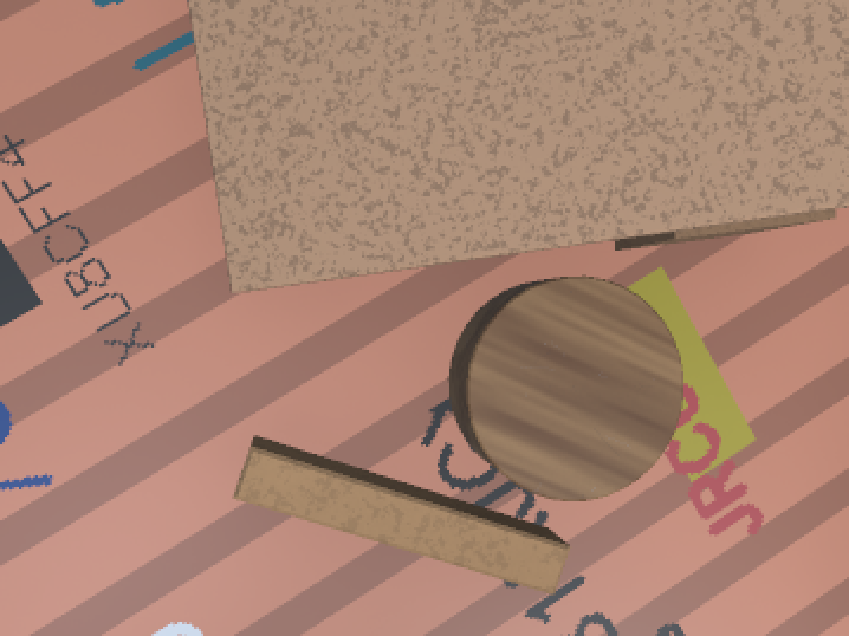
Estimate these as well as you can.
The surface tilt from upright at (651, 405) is 90°.
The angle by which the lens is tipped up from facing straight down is 9°.
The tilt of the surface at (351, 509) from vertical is 90°.
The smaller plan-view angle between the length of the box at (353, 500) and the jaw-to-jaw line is 19°.
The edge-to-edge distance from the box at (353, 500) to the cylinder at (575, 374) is 8 mm.
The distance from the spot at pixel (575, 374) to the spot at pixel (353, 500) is 49 mm.
